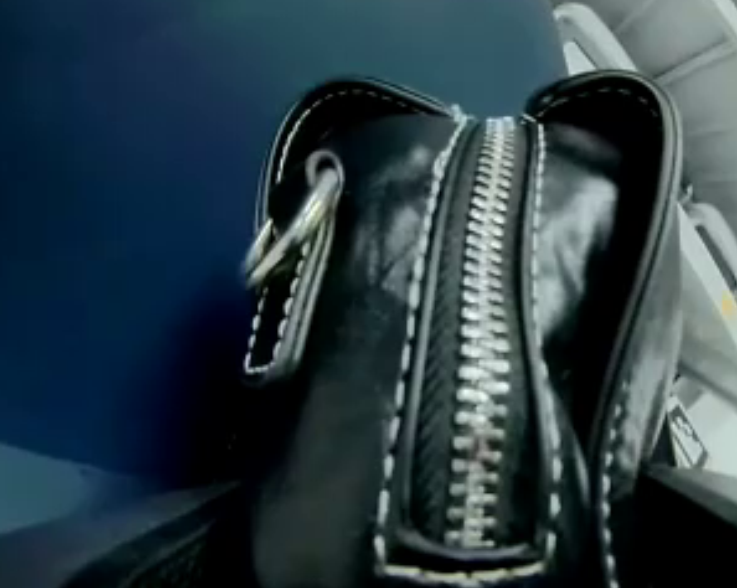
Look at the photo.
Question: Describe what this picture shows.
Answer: A close-up of a shiny black bag with a silver zipper, white stitching and a metal ring on one side, with a large dark blue surface behind it.

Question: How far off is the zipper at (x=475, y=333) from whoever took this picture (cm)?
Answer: 8.5

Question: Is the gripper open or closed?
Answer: Can't tell from this view

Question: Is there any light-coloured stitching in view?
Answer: Yes, pale stitching can be seen along the edges of the black material.

